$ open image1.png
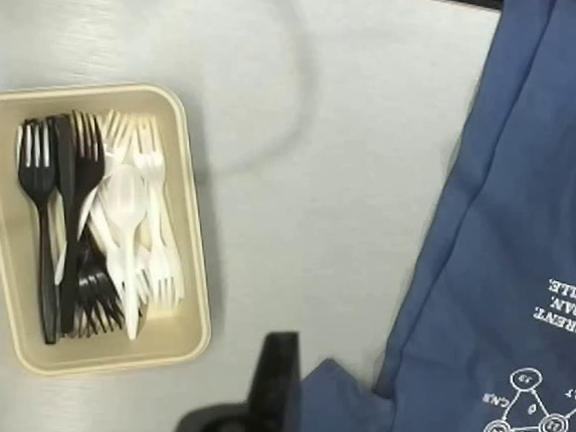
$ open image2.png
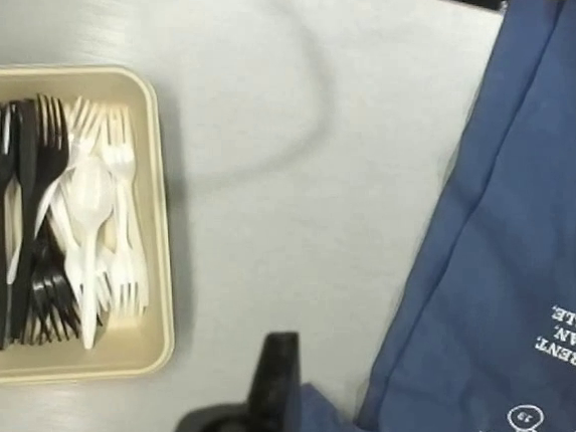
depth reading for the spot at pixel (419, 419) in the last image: 23.3 inches
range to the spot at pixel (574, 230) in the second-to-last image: 25.2 inches
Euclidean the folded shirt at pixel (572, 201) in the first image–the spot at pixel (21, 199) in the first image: 18.0 inches
